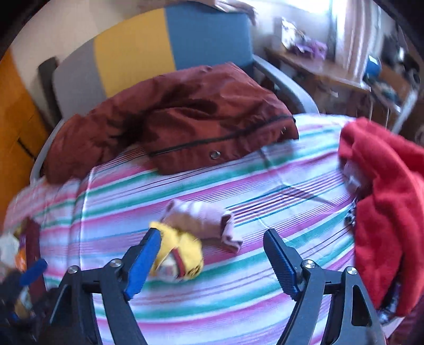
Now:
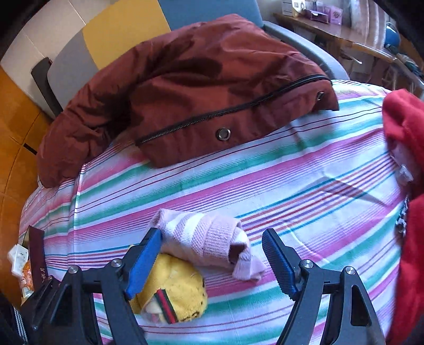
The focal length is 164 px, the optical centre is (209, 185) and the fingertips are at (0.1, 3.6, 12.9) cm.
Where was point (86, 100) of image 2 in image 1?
[110, 112]
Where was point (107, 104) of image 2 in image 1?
[126, 120]
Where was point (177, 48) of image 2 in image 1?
[188, 88]
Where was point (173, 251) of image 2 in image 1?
[180, 226]
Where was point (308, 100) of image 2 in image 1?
[274, 134]
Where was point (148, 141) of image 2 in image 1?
[160, 154]
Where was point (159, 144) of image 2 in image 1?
[168, 158]
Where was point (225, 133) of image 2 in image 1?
[215, 154]
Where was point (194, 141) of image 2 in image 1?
[194, 158]
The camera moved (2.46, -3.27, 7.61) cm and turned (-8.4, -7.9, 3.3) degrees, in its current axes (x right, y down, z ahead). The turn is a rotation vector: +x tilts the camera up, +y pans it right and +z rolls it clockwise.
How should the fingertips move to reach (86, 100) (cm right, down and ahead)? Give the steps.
In image 1: (110, 112)
Lens distortion: too large to triangulate
Depth by eye ≈ 16.8 cm
Right of the camera ≈ -18.5 cm
Down from the camera ≈ -12.9 cm
From the fingertips = (right, down, depth) - fingertips = (-18.5, -12.9, 16.8) - (0.1, 3.6, 12.9) = (-18.6, -16.5, 3.9) cm
Would closing now pinch that exact spot? no
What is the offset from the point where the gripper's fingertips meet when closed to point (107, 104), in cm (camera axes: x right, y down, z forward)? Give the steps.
In image 1: (126, 120)
Lens distortion: too large to triangulate
Depth by eye ≈ 19.1 cm
Right of the camera ≈ -15.6 cm
Down from the camera ≈ -12.3 cm
From the fingertips = (right, down, depth) - fingertips = (-15.6, -12.3, 19.1) - (0.1, 3.6, 12.9) = (-15.7, -15.9, 6.2) cm
Would closing now pinch that exact spot? no
